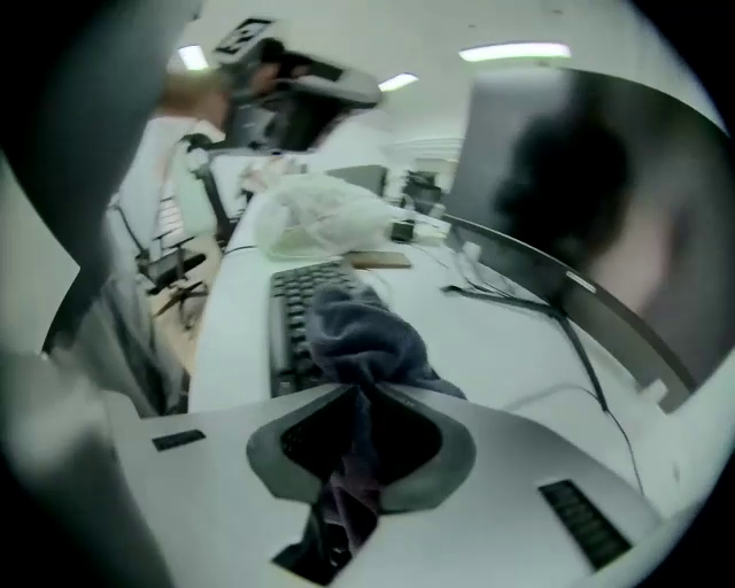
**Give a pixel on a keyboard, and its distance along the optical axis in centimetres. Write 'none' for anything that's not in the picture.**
<293, 311>, 19.0 cm

